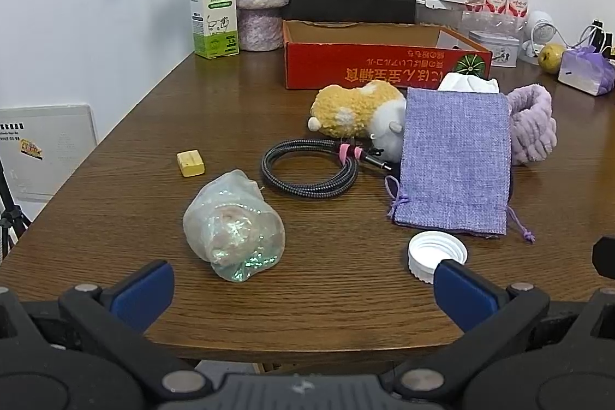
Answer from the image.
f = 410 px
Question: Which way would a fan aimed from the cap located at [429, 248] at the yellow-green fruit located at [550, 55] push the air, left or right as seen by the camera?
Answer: right

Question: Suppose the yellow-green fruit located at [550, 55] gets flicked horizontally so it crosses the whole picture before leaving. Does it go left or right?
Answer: left

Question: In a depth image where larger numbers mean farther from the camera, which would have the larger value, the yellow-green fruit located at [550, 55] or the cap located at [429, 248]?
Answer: the yellow-green fruit

